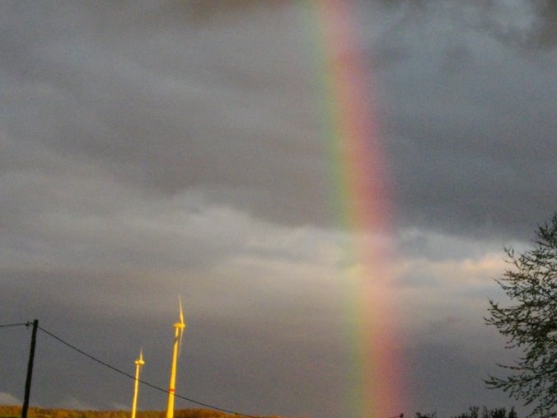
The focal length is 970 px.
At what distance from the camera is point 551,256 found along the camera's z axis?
33.7 m

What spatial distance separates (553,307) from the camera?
3314 centimetres

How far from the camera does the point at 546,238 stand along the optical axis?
3385 centimetres

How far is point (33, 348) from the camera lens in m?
50.9

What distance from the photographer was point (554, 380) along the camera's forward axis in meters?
32.2
